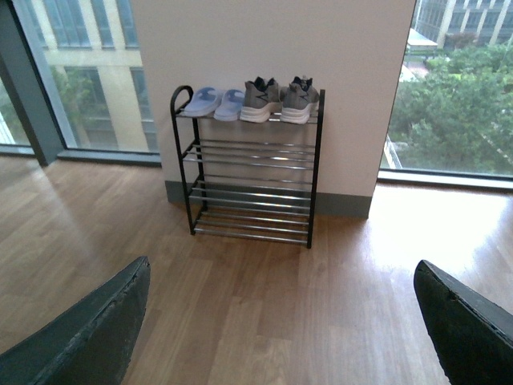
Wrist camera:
Hey, can you tell me if the sneaker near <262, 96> is wider than 5 cm?
Yes
In the frame, which way do you look from the sneaker to find the black-framed rack near <268, 216>: down or up?
Down
